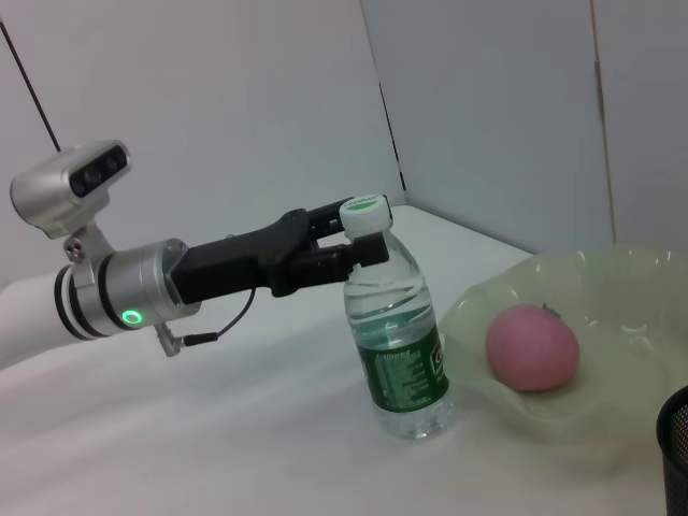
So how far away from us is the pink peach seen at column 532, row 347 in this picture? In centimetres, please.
roughly 46.1 cm
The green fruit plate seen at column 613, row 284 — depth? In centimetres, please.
roughly 52.7 cm
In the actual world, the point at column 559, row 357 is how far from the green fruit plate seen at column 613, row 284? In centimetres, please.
roughly 10.5 cm
